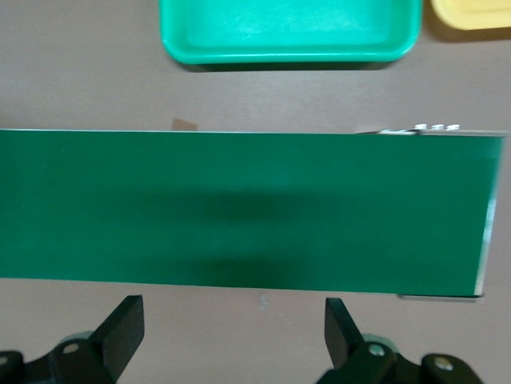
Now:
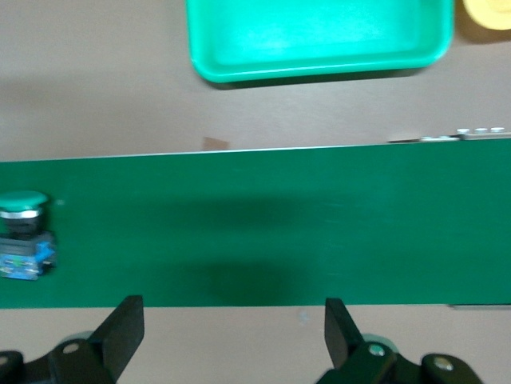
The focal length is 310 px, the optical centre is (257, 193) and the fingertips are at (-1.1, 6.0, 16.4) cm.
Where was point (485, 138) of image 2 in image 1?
[441, 134]
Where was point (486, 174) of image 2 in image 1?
[440, 169]
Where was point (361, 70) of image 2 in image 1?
[332, 60]
